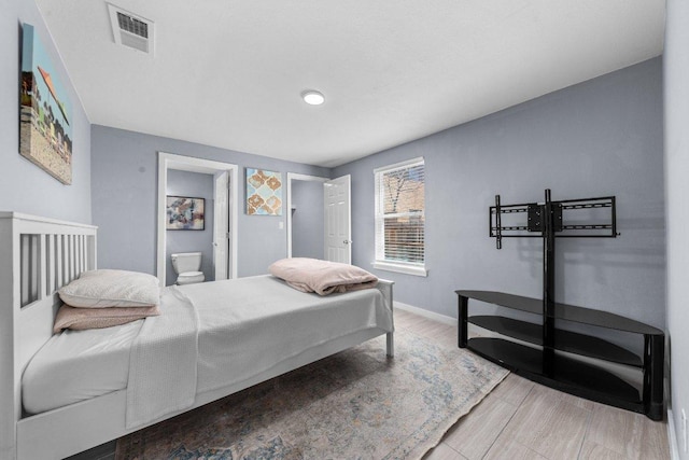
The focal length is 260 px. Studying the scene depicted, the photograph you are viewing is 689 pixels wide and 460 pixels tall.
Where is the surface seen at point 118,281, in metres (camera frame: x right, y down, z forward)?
(-1.29, 0.30, 1.51)

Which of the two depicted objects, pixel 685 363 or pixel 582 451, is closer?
pixel 685 363

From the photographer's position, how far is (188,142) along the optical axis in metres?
3.64

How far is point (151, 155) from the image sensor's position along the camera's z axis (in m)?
3.39

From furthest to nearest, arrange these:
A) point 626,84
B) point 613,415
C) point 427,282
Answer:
point 427,282
point 626,84
point 613,415

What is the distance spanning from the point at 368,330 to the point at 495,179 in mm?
2013

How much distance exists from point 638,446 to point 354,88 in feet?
9.54

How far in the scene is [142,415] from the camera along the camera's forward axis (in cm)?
116

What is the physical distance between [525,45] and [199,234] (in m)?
5.36

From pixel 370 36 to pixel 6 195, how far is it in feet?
6.80

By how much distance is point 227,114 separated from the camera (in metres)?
2.80

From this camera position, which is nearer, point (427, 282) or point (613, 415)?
point (613, 415)

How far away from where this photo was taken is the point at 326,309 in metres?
1.86

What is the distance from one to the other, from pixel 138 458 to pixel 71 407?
0.49 metres

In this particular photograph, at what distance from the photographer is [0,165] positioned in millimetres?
1128

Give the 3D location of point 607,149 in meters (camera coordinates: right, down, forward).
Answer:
(2.05, -0.63, 2.06)

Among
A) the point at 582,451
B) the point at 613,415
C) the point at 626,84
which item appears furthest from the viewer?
the point at 626,84

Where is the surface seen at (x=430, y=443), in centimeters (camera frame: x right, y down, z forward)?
(44, 110, 137)

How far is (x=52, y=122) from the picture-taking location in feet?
5.37

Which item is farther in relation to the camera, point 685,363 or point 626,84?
point 626,84

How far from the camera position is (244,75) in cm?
211

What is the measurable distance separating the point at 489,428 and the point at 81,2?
129 inches

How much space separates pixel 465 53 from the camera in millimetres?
1846
